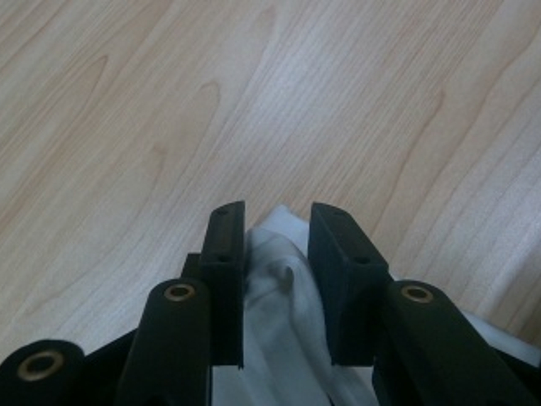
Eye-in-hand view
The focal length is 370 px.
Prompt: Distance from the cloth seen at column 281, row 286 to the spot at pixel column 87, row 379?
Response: Straight line: 56 millimetres.

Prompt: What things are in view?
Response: A black two-fingered gripper, a piece of pale fabric and a wood-grain surface.

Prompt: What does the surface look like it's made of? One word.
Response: Wood

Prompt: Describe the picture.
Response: A black gripper has a bunched piece of pale fabric between its fingers, above a light wood-grain surface.

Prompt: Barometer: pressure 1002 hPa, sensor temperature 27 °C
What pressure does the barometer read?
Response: 1002 hPa

